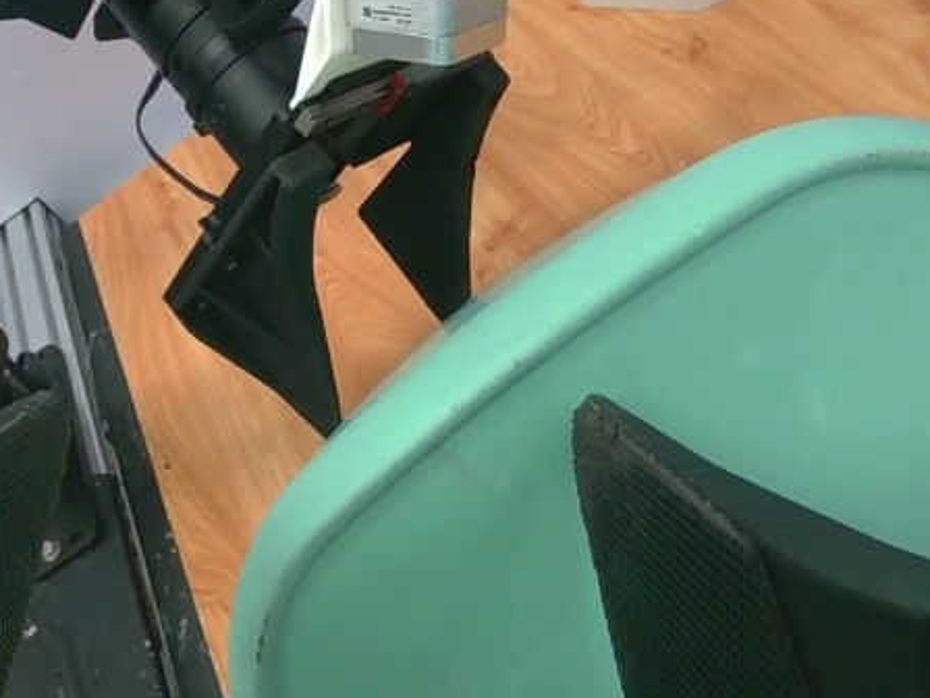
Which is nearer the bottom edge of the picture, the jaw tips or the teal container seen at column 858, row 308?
The jaw tips are nearer the bottom of the picture than the teal container seen at column 858, row 308.
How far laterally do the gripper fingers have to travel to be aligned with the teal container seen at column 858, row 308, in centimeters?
Close to 8.7cm right.
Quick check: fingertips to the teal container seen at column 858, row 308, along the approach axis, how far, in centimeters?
Approx. 0.9cm.
